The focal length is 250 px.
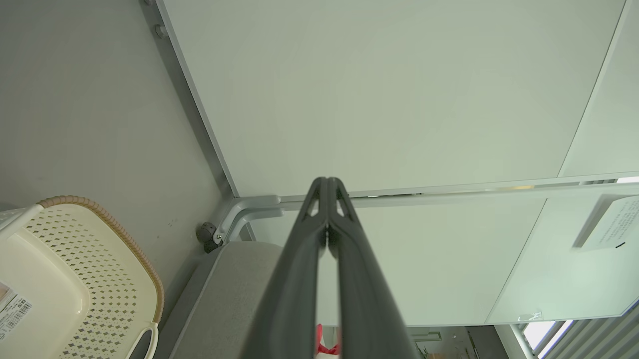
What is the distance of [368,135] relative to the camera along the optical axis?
767 mm

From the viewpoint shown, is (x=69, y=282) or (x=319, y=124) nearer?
(x=69, y=282)

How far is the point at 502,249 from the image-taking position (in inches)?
40.13

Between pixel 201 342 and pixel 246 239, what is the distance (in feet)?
1.700

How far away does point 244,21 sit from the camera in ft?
1.998

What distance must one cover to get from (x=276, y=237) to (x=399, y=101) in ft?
2.401

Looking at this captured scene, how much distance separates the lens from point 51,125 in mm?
410

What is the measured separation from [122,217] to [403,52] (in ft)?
2.578

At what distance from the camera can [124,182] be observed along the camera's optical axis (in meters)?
0.551

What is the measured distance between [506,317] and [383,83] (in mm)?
1530

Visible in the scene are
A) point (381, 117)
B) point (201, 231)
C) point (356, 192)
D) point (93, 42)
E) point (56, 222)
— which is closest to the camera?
point (56, 222)

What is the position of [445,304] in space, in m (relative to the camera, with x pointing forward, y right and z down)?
(1.283, 0.671, 0.707)

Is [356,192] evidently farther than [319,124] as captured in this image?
Yes

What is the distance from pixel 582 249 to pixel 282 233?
4.241 ft

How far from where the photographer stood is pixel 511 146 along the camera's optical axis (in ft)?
2.461

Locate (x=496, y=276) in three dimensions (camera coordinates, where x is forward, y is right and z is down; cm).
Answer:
(112.1, 83.3, 49.1)

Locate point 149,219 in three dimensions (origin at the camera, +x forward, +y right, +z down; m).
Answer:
(0.614, -0.435, 0.120)

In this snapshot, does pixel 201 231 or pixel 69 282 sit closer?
pixel 69 282

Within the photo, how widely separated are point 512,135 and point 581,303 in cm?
127.2

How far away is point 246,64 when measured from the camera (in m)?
0.669

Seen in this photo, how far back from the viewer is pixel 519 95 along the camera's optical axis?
0.660 m

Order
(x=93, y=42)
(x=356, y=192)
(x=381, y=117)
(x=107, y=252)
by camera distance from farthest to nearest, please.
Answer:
(x=356, y=192)
(x=381, y=117)
(x=93, y=42)
(x=107, y=252)

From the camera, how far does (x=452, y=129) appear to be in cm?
73.6
